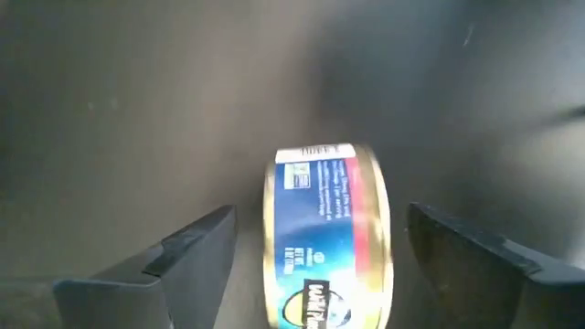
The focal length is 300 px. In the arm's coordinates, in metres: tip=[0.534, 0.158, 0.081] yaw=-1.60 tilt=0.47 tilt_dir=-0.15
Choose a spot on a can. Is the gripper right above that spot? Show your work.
Can: pixel (327, 255)
Spot straight below the gripper: (325, 215)
Gap right in the picture ≈ -0.001 m
Gap up in the picture ≈ -0.012 m
Picture right, in the arm's axes = (cos(yaw), sin(yaw)) = (cos(-1.60), sin(-1.60)) = (-0.029, -1.000)
Picture up, in the arm's axes = (-sin(yaw), cos(yaw)) = (1.000, -0.029)
Move = gap right × picture right + gap up × picture up = -0.001 × (-0.029, -1.000) + (-0.012) × (1.000, -0.029) = (-0.012, 0.001) m
Target = tip + move = (0.534, 0.158) + (-0.012, 0.001) = (0.522, 0.159) m
Length of the move = √((-0.012)² + 0.001²) = 0.012 m
Lined up (within 0.02 m)? 0.012 < 0.02, so yes
